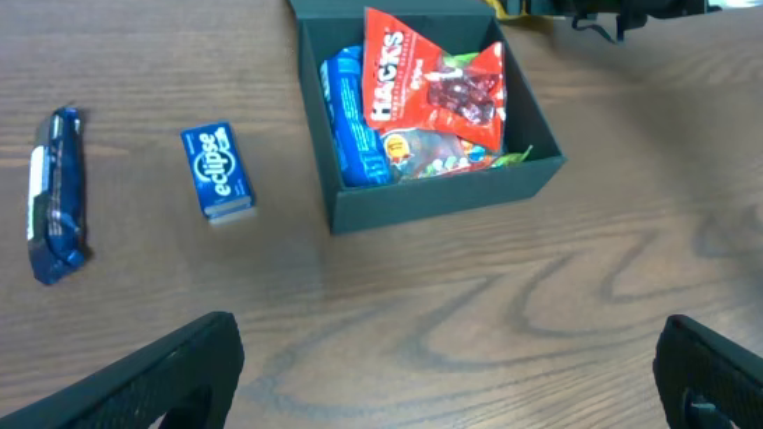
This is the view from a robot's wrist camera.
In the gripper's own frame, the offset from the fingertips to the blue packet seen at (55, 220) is 27.8 cm to the left, 9.6 cm down and 20.3 cm forward.
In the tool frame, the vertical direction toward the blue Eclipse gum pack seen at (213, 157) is down.
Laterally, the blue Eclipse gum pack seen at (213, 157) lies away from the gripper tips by 19.3 cm to the left.
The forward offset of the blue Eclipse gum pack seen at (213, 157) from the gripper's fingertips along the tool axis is 27.3 cm.
